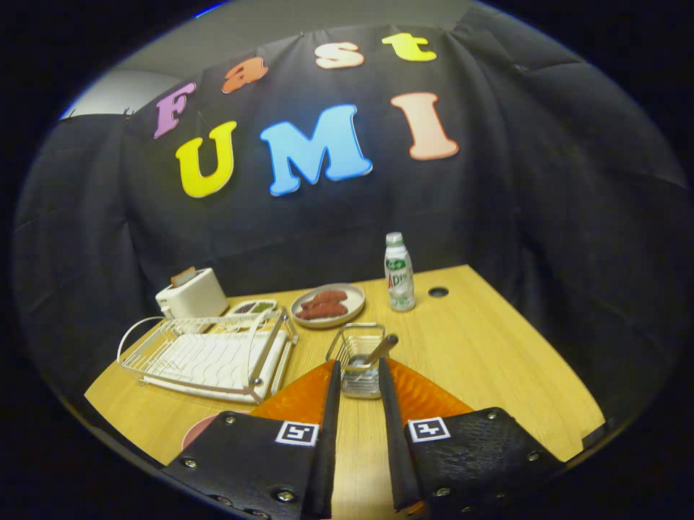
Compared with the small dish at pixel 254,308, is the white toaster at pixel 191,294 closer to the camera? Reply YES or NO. YES
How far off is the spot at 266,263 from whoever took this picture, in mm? Maybe 817 mm.
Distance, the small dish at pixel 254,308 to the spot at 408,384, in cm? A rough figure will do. The distance is about 67 cm.
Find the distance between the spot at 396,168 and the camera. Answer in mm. Around 673 mm.
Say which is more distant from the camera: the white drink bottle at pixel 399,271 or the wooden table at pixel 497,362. The white drink bottle sits farther back.
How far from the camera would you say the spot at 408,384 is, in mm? About 101 mm.
